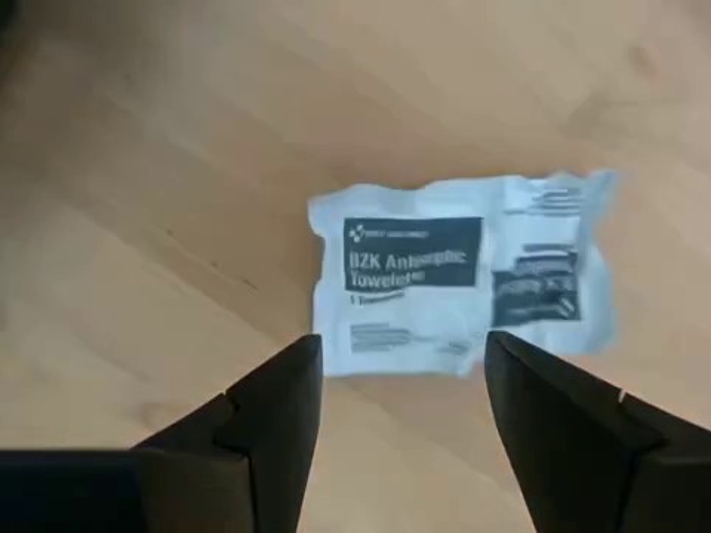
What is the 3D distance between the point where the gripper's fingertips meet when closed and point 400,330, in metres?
0.03

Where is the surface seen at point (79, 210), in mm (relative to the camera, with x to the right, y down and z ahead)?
(-73, -15, 127)

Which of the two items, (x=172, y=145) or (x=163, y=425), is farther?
(x=163, y=425)

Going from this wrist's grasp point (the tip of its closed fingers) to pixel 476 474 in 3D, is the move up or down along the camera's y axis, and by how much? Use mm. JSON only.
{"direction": "down", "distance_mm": 49}

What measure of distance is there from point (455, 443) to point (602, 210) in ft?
0.27

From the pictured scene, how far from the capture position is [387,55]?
0.12m

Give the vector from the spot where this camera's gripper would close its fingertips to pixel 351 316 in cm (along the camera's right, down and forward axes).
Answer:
(-1.2, -0.5, 2.7)

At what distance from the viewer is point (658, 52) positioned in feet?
0.41

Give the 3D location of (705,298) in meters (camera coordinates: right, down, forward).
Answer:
(0.105, 0.010, 0.141)

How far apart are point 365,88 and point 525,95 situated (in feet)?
0.14

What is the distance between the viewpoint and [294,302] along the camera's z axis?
13.6 centimetres

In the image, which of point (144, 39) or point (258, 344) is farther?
point (258, 344)

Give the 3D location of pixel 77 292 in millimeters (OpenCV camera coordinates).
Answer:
(-77, 7, 132)

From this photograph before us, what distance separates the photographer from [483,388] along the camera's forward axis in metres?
0.15

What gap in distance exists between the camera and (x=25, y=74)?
4.63 inches

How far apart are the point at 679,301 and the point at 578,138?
2.33 inches

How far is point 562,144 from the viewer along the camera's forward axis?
0.423 ft

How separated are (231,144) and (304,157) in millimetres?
19

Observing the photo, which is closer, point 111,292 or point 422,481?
point 111,292

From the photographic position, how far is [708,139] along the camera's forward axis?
5.12 inches

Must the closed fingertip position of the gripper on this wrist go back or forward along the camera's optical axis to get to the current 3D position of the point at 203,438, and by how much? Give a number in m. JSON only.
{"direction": "back", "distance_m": 0.049}

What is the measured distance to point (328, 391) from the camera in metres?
0.14

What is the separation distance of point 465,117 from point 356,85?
3.0 centimetres

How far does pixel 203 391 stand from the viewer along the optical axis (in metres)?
0.14
